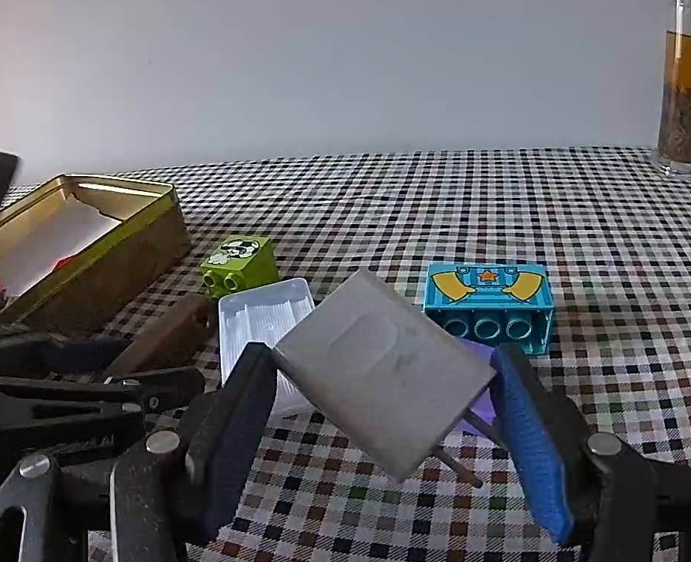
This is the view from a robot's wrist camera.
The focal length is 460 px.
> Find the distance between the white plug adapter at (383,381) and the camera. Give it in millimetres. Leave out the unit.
107
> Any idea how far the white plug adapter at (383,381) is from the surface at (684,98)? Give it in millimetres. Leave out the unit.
417
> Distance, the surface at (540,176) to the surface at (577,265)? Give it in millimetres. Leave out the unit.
148
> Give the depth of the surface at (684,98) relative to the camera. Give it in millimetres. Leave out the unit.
318
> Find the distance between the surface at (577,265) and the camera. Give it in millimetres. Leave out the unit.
270
